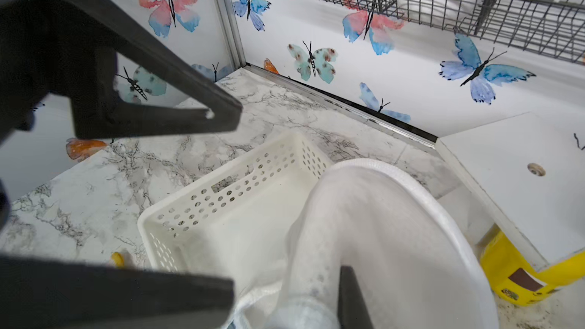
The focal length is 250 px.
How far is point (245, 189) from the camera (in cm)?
41.9
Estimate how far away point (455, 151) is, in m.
0.295
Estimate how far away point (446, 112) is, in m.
0.509
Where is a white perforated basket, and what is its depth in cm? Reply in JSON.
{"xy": [214, 230], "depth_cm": 39.4}
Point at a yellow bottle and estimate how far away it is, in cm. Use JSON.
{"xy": [520, 285], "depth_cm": 28.5}
